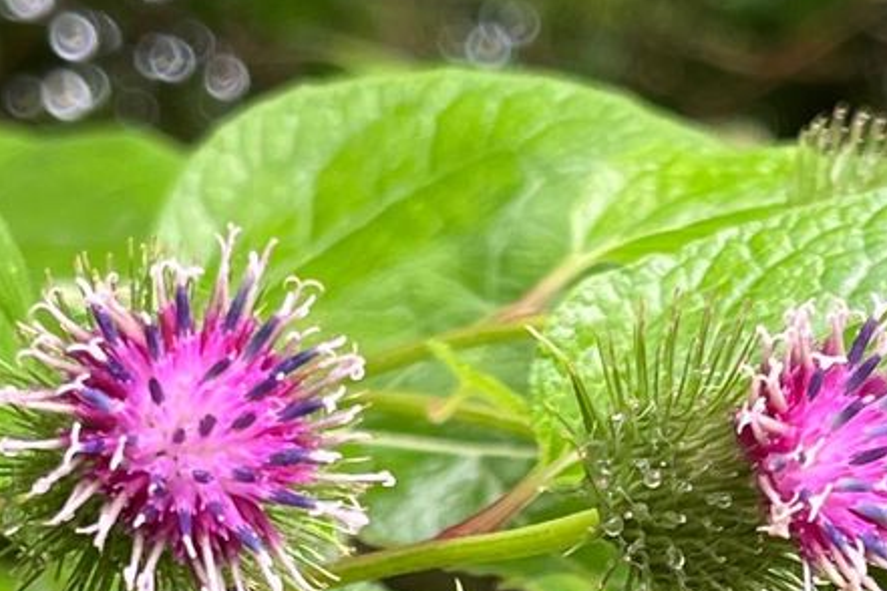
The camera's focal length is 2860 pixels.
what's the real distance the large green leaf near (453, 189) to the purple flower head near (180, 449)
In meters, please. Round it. 0.06m.
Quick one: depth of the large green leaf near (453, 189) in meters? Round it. 0.23m.
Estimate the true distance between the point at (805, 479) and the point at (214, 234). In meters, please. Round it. 0.06m.
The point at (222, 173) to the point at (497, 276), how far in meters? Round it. 0.02m.
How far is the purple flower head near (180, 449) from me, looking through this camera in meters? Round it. 0.17m.
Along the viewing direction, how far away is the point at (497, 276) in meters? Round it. 0.23m.
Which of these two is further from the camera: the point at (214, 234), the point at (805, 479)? The point at (214, 234).
